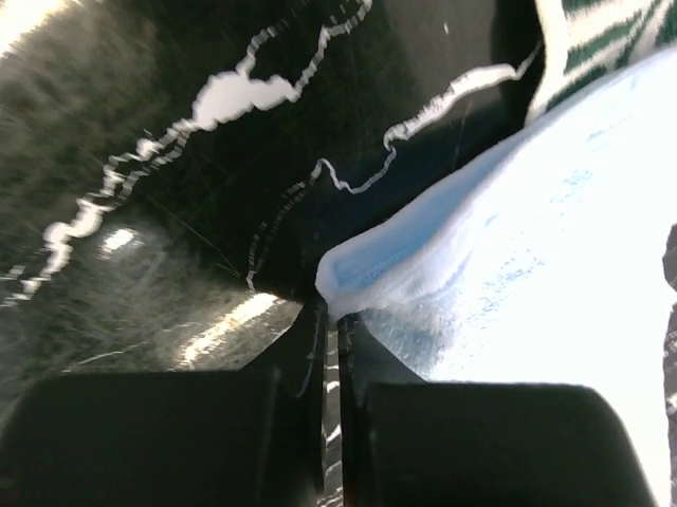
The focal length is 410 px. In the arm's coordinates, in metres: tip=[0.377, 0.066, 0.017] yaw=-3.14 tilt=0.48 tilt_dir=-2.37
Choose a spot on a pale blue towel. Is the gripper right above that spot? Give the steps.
Pale blue towel: at (520, 268)
Going straight down, the gripper lands at: (334, 310)
Error right in the picture ≈ 0.077 m
Error up in the picture ≈ 0.006 m
Picture right, in the arm's axes = (cos(yaw), sin(yaw)) = (cos(-3.14), sin(-3.14)) = (-1.000, -0.002)
Picture up, in the arm's axes = (-sin(yaw), cos(yaw)) = (0.002, -1.000)
Move = error right × picture right + error up × picture up = 0.077 × (-1.000, -0.002) + 0.006 × (0.002, -1.000) = (-0.077, -0.006) m
Goal = tip + move = (0.377, 0.066) + (-0.077, -0.006) = (0.300, 0.060) m
Length of the move = √((-0.077)² + (-0.006)²) = 0.077 m
Lined up (within 0.02 m)? 0.077 ≥ 0.02, so no
